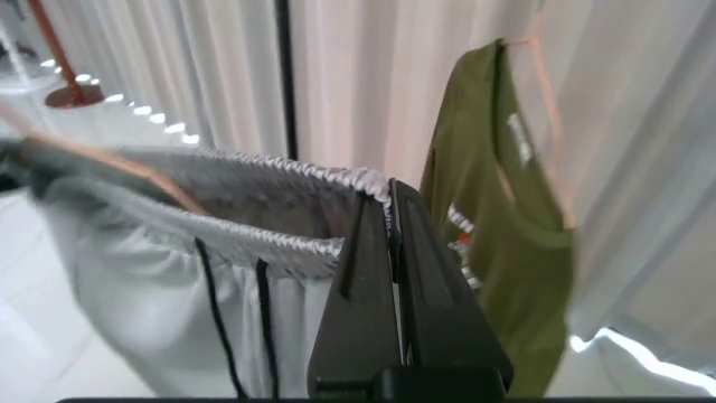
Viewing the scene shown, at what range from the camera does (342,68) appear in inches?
53.13

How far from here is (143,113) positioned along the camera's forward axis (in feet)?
7.729

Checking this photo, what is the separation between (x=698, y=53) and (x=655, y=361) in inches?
39.20

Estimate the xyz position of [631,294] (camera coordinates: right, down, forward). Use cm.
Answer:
(86.3, 29.5, 111.7)

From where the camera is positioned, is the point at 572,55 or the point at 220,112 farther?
the point at 220,112

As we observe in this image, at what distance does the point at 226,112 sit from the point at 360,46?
0.953 m

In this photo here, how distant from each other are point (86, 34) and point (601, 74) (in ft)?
9.123

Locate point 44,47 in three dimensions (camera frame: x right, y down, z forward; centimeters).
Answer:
(-236.4, -116.1, 272.9)

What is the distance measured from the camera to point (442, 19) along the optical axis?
1072 mm

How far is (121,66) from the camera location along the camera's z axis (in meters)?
2.225

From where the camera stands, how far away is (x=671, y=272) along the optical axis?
1.030 m

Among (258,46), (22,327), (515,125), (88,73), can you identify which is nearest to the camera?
(515,125)

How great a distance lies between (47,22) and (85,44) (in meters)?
0.324

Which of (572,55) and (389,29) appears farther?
(389,29)

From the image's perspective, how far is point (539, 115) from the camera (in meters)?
1.010

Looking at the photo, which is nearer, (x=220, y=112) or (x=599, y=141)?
(x=599, y=141)

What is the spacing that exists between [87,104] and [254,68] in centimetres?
163.1

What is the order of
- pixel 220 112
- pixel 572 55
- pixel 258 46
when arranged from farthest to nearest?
pixel 220 112 → pixel 258 46 → pixel 572 55

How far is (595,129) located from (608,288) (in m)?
0.505

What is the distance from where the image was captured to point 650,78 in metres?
0.840

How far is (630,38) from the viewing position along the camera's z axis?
827 mm

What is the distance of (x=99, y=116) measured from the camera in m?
2.321

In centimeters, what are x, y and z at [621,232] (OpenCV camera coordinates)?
(74.7, 8.9, 100.5)
